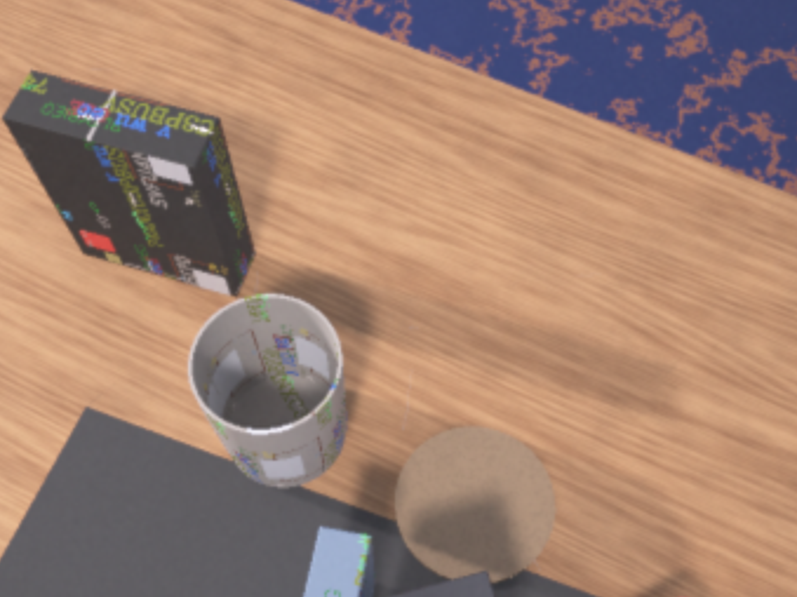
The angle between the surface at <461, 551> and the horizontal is 0°.
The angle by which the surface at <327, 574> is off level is 0°.
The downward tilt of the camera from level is 61°.
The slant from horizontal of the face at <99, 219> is 90°.
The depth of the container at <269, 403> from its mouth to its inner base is 9 centimeters.
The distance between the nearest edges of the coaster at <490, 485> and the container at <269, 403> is 4 centimeters.
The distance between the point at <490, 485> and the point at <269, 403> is 13 centimeters.
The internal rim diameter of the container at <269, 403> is 7 centimeters.
